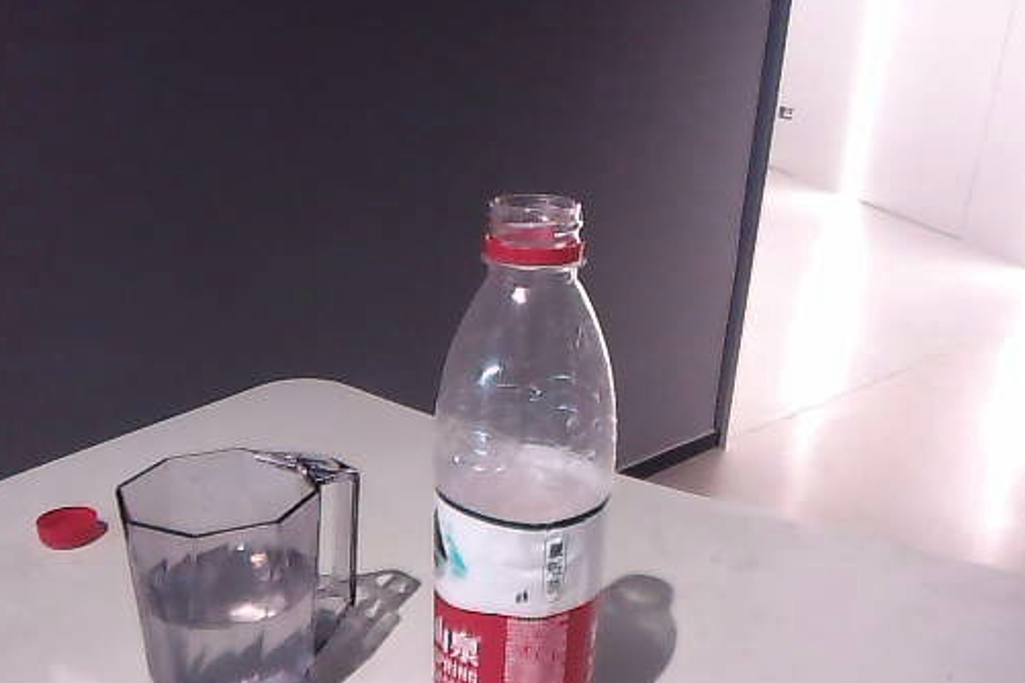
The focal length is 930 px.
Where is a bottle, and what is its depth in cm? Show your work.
Position in the image: (526, 397)
Edges: (438, 498), (606, 498)
Span in the image = 606 - 438 = 168 px
Actual span ≈ 5.8 cm
Depth = focal length × actual span / span in the image = 930 × 5.8 / 168 = 32.1 cm
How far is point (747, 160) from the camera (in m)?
2.412
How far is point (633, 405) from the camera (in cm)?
237.8
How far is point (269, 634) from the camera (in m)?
0.382
